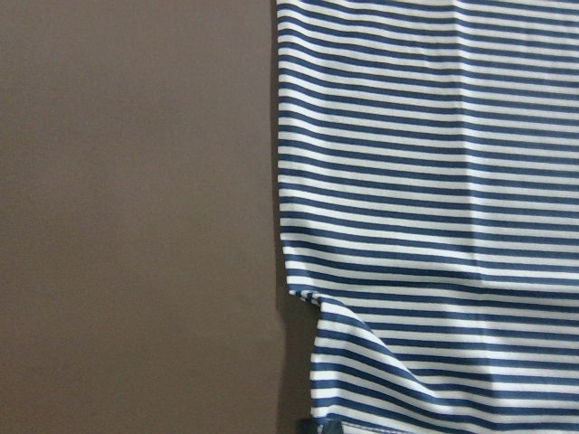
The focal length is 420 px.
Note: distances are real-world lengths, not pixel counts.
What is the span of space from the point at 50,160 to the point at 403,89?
158 millimetres

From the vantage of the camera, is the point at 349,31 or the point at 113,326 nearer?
the point at 113,326

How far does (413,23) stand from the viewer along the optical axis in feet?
0.646

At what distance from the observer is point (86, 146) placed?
7.07 inches

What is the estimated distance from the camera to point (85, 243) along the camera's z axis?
0.573ft

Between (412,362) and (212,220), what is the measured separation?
0.102 meters

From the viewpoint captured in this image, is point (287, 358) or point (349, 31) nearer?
point (287, 358)

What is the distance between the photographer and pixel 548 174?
0.619 ft

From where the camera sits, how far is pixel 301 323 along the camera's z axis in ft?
0.578

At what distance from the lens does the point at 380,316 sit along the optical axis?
0.581ft

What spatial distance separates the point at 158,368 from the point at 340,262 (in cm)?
8.6

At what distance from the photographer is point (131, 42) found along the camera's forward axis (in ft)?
0.610

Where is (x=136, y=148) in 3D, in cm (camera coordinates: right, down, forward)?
(-6.6, -3.0, 18.1)

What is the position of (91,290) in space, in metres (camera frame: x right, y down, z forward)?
(-0.081, 0.029, 0.173)

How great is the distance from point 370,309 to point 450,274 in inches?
1.50

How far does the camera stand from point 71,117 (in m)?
0.181

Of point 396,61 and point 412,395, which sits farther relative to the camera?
point 396,61

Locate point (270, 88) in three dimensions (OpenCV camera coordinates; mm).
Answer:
(-8, -59, 188)

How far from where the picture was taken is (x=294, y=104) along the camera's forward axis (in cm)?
18.7

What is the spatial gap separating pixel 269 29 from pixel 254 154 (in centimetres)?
5.9

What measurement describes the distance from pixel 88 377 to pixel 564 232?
8.34 inches
